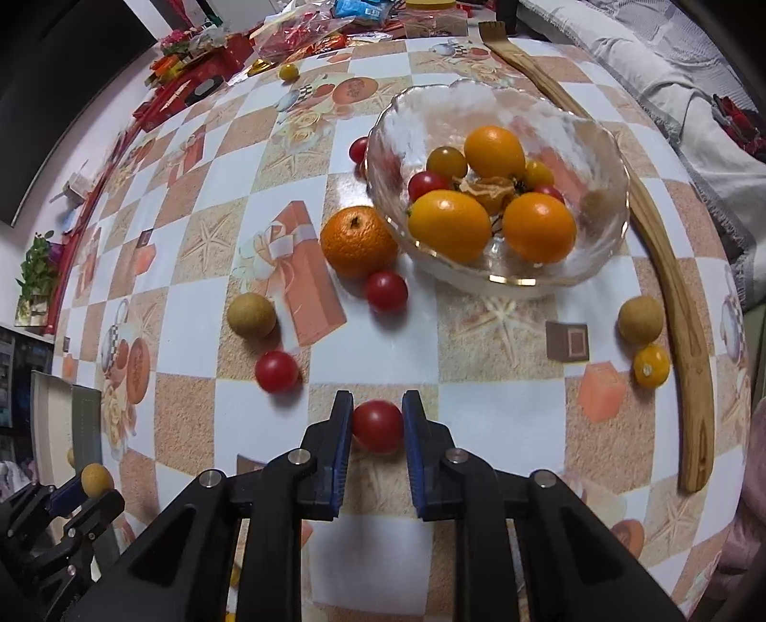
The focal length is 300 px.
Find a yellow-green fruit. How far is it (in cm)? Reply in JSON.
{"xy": [251, 316], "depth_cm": 13.6}
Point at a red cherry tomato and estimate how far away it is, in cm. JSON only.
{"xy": [376, 419], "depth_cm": 11.2}
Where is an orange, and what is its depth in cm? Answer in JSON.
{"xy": [538, 225], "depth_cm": 10.5}
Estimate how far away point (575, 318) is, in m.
0.12
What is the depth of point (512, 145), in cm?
11.8
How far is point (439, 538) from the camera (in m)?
0.11
